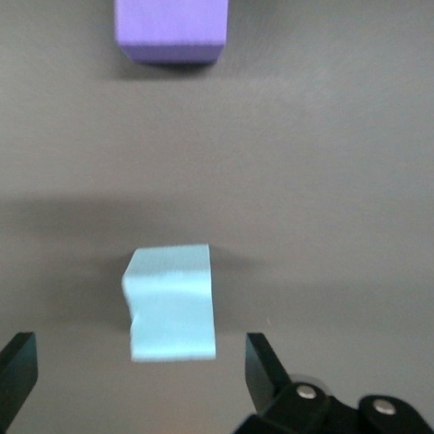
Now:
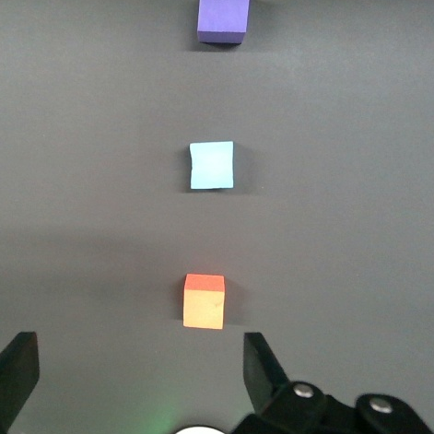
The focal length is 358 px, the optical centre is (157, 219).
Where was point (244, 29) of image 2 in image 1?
[222, 36]
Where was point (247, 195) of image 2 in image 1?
[241, 331]
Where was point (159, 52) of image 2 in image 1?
[61, 85]
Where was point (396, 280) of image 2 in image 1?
out of view
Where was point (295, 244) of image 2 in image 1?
hidden
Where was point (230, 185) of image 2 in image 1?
[212, 348]
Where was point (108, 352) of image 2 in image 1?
out of view
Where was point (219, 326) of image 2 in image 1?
out of view
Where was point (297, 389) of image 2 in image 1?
on the gripper
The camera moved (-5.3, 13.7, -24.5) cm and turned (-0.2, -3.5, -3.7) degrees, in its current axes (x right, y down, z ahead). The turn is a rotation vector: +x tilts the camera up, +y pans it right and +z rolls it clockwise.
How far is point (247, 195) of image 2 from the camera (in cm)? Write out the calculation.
Same point in image 1: (241, 331)
Lens distortion: small
With the camera's turn undone = (241, 331) rotated by (0.2, 3.5, 3.7) degrees = (257, 337)
Parallax in y = 337 - 195 = 142 px
Pixels from centre = 337 - 219 = 118 px
Depth = (focal length * move down - pixels from centre * move ahead) / parallax = (358 * 13.7 - 118 * (-24.5)) / 142 = (4904.6 - (-2891)) / 142 = 7795.6 / 142 = 54.9 cm
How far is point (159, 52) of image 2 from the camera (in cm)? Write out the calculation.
Same point in image 1: (61, 85)
Lens distortion: small
With the camera's turn undone = (61, 85) rotated by (0.2, 3.5, 3.7) degrees = (93, 80)
Parallax in x = 93 - 159 = -66 px
Pixels from centre = 93 - 157 = -64 px
Depth = (focal length * move right - pixels from centre * move ahead) / parallax = (358 * (-5.3) - (-64) * (-24.5)) / (-66) = (-1897.4 - 1568) / (-66) = -3465.4 / (-66) = 52.5 cm
